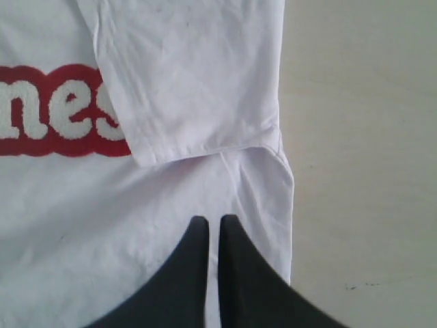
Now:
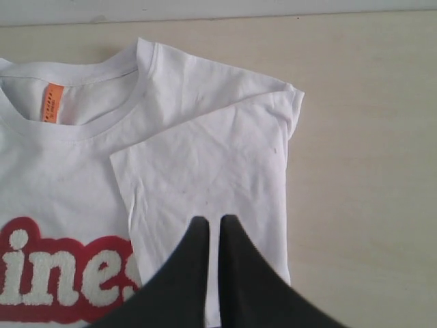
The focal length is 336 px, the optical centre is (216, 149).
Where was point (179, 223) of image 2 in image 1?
[155, 48]
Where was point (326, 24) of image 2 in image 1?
out of view
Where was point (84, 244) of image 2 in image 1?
[45, 73]
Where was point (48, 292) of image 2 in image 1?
[13, 125]
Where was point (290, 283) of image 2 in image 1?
[280, 115]
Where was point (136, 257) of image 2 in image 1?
[107, 86]
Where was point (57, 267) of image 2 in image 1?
[18, 98]
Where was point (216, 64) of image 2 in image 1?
out of view
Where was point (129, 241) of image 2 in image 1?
[97, 69]
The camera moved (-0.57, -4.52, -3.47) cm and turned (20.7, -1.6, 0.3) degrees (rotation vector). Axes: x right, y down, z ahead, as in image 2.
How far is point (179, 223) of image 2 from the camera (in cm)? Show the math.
In image 1: (155, 48)
Lens distortion: small
Without the rotation = (155, 48) rotated by (-20.7, 1.6, -0.3) degrees = (167, 173)
Parallax in y = 173 - 223 = -50 px
Pixels from centre = 173 - 149 = 24 px
Depth = (focal length * move down - pixels from centre * move ahead) / parallax = (336 * (-4.52) - 24 * (-3.47)) / (-50) = (-1518.72 - (-83.28)) / (-50) = -1435.44 / (-50) = 28.7 cm
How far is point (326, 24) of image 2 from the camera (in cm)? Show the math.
In image 1: out of view, so can't triangulate
Depth by eye: about 34.8 cm
